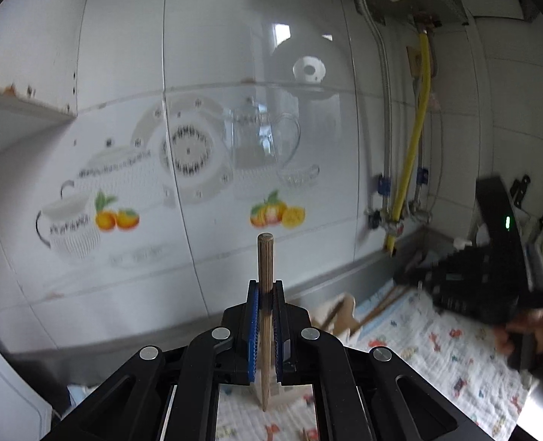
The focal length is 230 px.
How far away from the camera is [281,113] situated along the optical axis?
328 millimetres

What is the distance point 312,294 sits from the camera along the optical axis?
1.431 feet

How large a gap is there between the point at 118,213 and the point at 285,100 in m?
0.291

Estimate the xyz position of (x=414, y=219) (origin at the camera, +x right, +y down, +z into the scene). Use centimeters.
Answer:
(36.0, -0.6, 51.1)

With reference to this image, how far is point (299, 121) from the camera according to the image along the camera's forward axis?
345 millimetres

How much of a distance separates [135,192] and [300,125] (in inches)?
10.32

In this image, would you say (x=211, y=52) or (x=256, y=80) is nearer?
(x=211, y=52)

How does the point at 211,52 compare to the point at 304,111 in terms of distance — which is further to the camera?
the point at 304,111

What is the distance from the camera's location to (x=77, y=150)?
8.39 inches

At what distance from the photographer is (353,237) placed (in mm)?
478

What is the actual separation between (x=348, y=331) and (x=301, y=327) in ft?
0.844

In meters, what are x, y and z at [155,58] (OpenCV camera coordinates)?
(-0.149, -0.215, 0.224)

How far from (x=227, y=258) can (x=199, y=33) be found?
1.131ft

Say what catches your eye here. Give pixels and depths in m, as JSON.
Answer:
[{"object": "wooden chopstick", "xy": [265, 271], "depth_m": 0.113}]

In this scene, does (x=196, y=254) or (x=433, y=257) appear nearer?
(x=196, y=254)

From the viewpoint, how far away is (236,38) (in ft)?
0.851

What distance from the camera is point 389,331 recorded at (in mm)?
420

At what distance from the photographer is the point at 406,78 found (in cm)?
42.8
